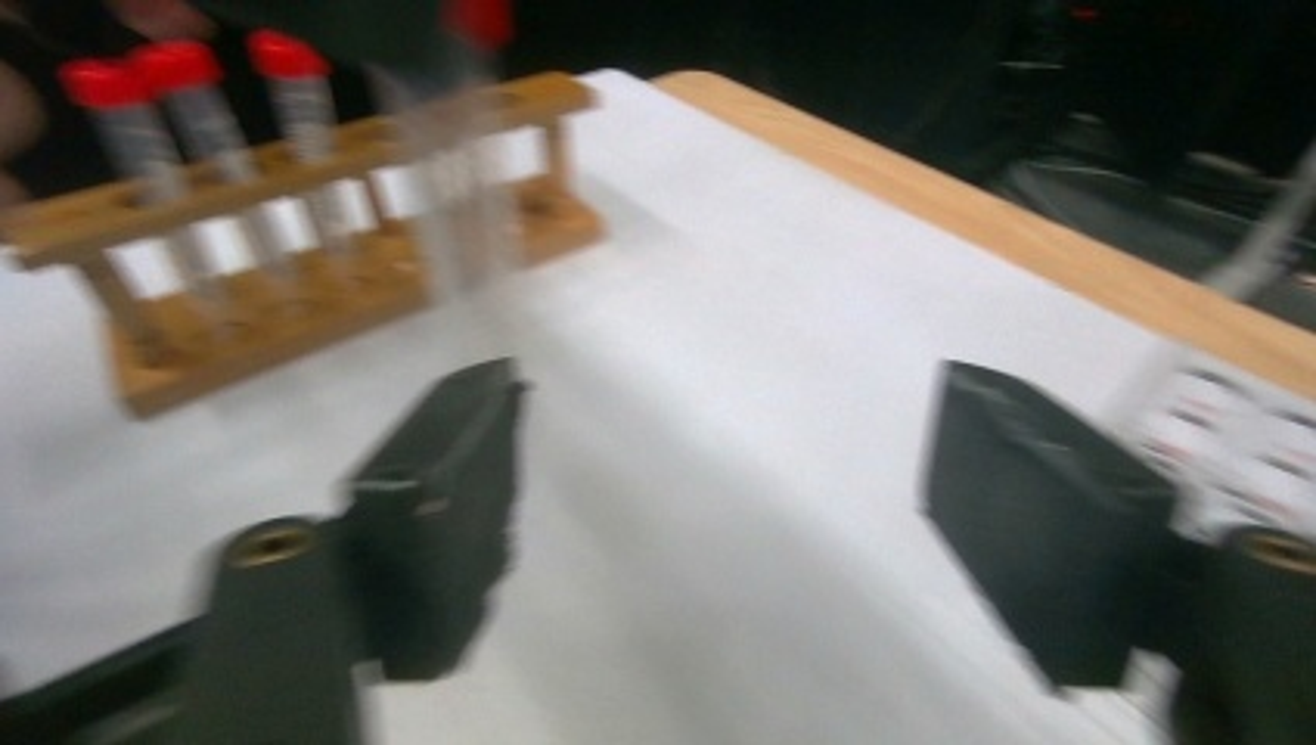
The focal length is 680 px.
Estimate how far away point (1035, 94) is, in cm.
163.0
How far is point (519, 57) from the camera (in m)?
1.268
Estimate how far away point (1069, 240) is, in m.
0.426
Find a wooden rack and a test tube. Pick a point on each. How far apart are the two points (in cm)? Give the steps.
Wooden rack: at (184, 349), depth: about 30.0 cm
Test tube: at (103, 85), depth: about 22.9 cm
Difference across the image: about 9.1 cm
Depth difference = 30.0 - 22.9 = 7.1 cm
Straight-line distance = sqrt(difference across the image^2 + depth difference^2) = sqrt(9.1^2 + 7.1^2) = 11.5 cm
